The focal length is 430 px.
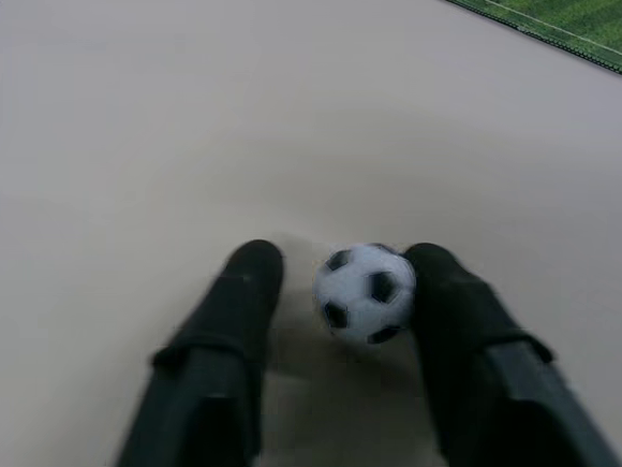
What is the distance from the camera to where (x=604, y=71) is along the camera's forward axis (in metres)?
0.18

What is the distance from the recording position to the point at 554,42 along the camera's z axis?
19.8 centimetres

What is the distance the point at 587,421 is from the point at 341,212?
0.07m

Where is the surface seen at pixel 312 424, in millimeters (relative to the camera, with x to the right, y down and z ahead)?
(0, 35, 76)

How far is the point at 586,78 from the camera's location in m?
0.18

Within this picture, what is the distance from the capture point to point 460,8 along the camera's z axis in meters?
0.22

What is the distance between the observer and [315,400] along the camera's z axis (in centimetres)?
8.0

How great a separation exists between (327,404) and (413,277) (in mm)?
33

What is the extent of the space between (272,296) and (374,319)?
2.2cm

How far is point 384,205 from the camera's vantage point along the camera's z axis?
0.12 metres

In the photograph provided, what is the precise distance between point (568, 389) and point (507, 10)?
219 millimetres

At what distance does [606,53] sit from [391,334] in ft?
0.61

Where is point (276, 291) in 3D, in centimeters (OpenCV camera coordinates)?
(-0.8, 1.3, 9.7)

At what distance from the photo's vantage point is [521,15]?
8.52 inches

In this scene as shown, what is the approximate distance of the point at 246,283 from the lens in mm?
83

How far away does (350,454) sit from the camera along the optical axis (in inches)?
2.75

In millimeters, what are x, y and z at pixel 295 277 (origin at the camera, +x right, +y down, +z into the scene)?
(-4, 10, 96)

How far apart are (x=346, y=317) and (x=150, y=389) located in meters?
0.04
